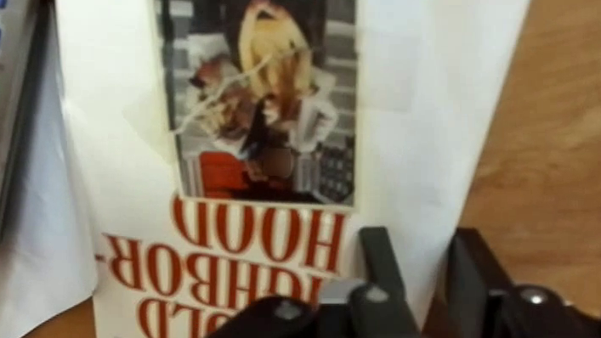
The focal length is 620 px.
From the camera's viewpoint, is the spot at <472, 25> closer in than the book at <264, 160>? yes
